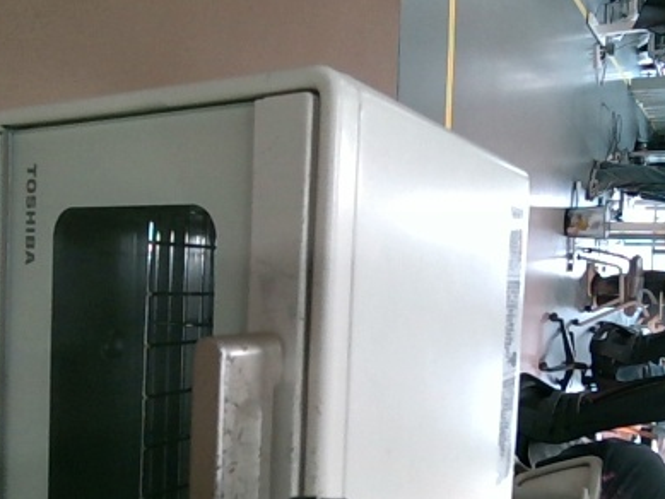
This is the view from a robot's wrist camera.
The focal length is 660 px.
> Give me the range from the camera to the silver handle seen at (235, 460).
Its depth is about 0.18 m.
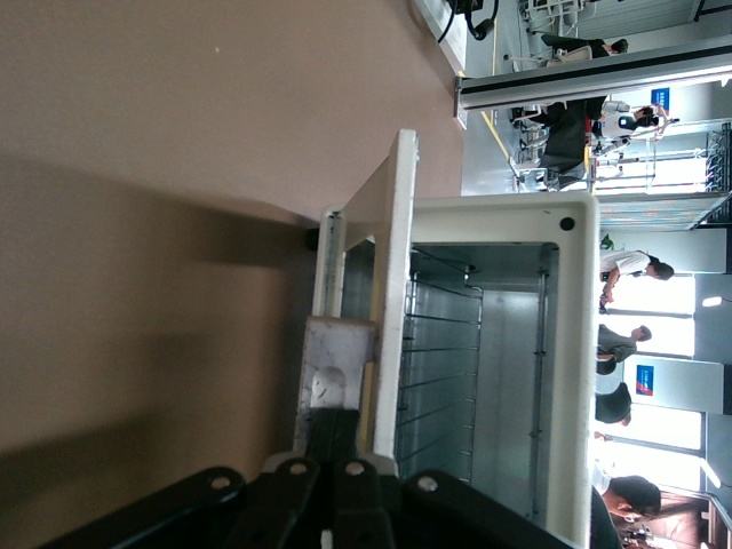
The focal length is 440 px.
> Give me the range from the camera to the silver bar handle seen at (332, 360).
Its depth is about 0.16 m.
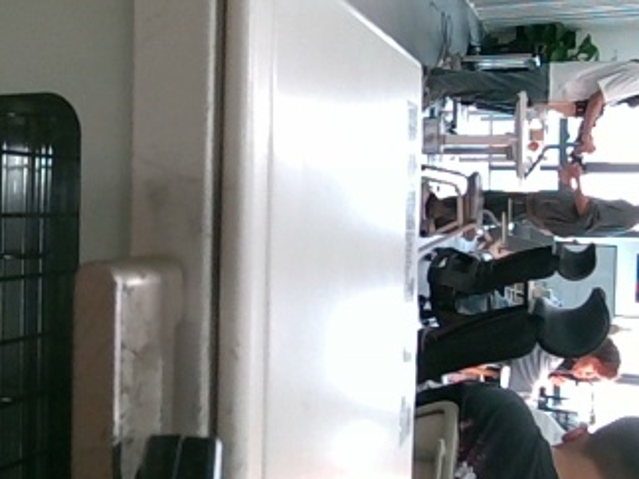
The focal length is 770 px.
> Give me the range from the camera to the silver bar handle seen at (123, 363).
Its depth is about 0.16 m.
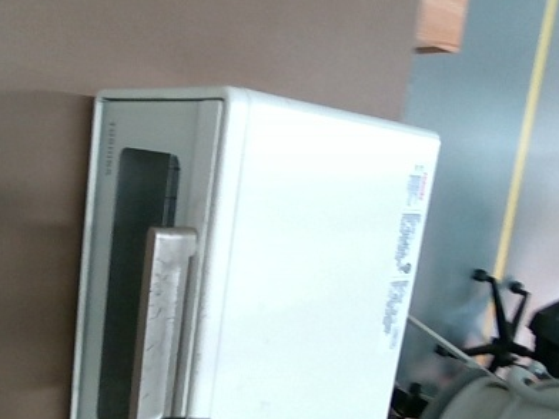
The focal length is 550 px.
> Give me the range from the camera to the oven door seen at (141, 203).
Its depth is about 0.37 m.
